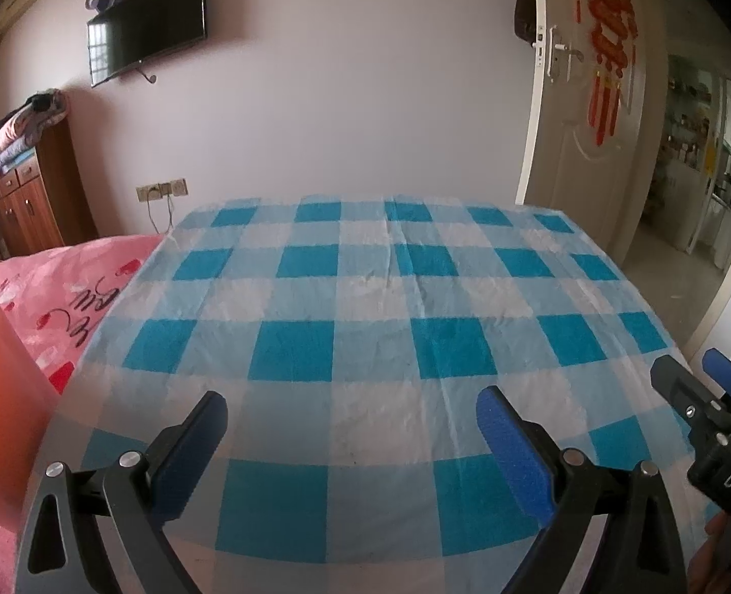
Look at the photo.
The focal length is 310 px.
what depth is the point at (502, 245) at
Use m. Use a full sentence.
The z-distance from the camera to the point at (502, 245) is 0.328 meters.
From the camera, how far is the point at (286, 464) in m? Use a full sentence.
The distance between the lens and the point at (286, 464) is 0.146 meters.
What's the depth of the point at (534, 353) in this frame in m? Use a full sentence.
The point at (534, 353) appears at a camera distance of 0.208 meters.
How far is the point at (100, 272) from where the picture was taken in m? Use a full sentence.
Relative to the camera, the point at (100, 272) sits at a depth of 0.454 meters.
